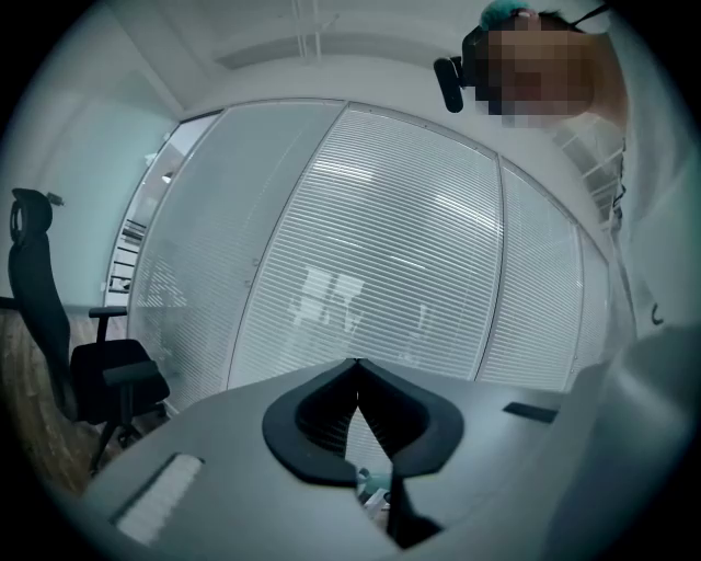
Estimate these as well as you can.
Query: need distance point column 285, row 216 to point column 323, row 322
(Unit: centimetres) No need to be exact. Don't use digits.
Result: Fifty-one centimetres
Query: What is the distance between point column 489, row 179 and point column 286, row 329, measured point to point, in centimetres? No need to be exact. Don't use digits.
Result: One hundred thirty-nine centimetres
Query: depth of the blinds at column 383, row 253
(Unit: centimetres) No need to be exact. Don't use digits.
Result: Sixty-nine centimetres
